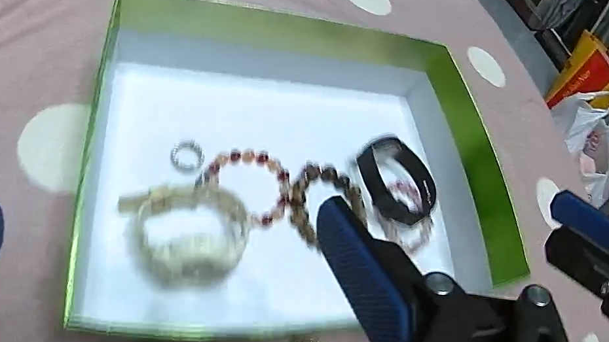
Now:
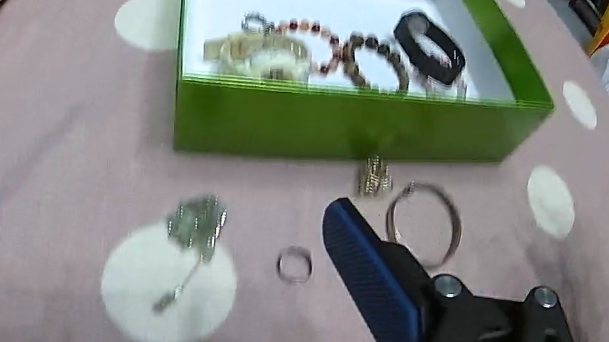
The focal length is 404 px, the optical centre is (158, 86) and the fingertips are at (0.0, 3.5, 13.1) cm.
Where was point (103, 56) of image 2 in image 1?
[1, 195]
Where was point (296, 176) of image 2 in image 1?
out of view
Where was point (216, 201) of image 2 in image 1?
out of view
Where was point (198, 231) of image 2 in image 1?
out of view
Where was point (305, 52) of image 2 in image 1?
[243, 209]
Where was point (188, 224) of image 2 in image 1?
out of view
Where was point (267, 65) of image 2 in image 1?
[190, 254]
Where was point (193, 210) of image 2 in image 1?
out of view
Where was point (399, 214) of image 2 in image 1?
out of view
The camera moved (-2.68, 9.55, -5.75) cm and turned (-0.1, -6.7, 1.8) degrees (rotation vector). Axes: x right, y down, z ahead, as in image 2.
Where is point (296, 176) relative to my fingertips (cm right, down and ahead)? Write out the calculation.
In image 1: out of view, so can't triangulate
Depth ~ 23.9 cm
Right of the camera ~ 8.7 cm
Down from the camera ~ 5.7 cm
Offset = (right, down, depth) - fingertips = (8.7, 5.7, 23.9) - (0.0, 3.5, 13.1) = (8.7, 2.2, 10.8) cm
Between the fingers? no
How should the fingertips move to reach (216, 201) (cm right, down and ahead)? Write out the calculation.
In image 1: out of view, so can't triangulate
Depth ~ 22.2 cm
Right of the camera ~ 3.3 cm
Down from the camera ~ 6.6 cm
Offset = (right, down, depth) - fingertips = (3.3, 6.6, 22.2) - (0.0, 3.5, 13.1) = (3.3, 3.1, 9.1) cm
Between the fingers? no
